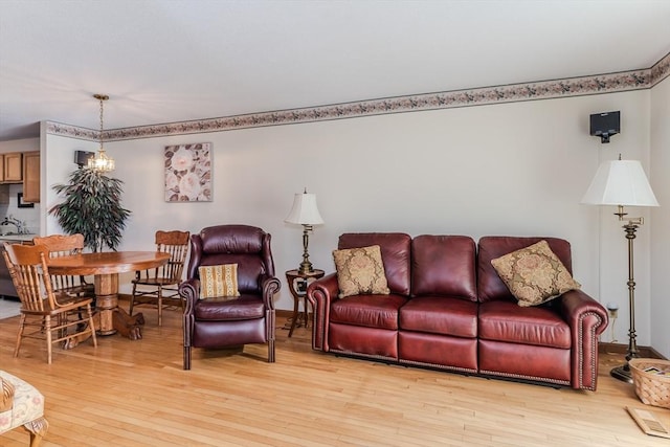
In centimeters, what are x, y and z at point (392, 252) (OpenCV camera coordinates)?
(55, 28, 360)

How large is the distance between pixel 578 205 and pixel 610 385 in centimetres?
155

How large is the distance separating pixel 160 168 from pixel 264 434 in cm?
418

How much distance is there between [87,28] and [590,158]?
13.6 feet

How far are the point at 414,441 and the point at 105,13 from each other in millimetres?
3100

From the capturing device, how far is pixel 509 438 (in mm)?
2102

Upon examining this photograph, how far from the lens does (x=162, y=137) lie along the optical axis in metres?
5.18

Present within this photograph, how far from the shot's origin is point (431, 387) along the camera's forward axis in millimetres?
2715

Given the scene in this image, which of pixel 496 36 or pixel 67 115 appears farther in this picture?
pixel 67 115

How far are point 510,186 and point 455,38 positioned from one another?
1.62 m

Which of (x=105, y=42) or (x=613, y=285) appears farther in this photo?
(x=613, y=285)

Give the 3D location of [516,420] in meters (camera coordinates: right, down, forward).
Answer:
(1.10, 1.19, 2.28)

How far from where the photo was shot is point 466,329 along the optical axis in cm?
282

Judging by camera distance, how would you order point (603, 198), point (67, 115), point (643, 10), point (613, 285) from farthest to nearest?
point (67, 115) → point (613, 285) → point (603, 198) → point (643, 10)

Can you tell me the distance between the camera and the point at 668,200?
9.62ft

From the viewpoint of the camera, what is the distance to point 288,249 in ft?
14.9

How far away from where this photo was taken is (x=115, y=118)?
15.9 feet

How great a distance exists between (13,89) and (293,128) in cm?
278

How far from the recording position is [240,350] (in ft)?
11.3

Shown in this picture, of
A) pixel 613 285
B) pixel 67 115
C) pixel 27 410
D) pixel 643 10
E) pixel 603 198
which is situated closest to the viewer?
pixel 27 410

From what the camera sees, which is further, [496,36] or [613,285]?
[613,285]

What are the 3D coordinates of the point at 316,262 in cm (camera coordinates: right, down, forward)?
(-21, 45, 439)

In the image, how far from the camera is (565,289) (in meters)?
2.91
